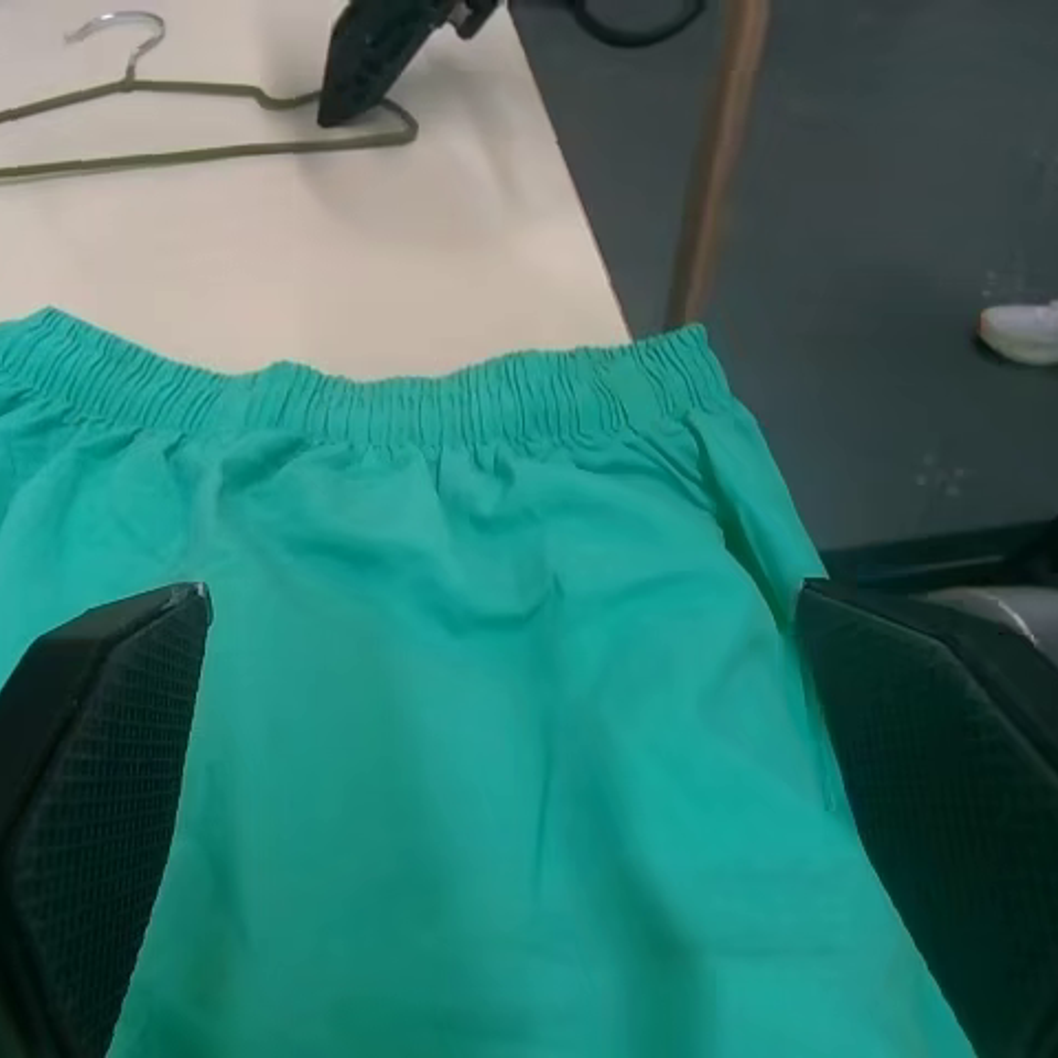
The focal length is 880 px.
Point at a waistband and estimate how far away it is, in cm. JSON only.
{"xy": [589, 391], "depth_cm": 24.6}
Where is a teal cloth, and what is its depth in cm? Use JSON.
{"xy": [510, 805], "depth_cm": 18.4}
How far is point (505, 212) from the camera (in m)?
0.345
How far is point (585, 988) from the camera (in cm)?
16.2
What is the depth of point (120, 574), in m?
0.225
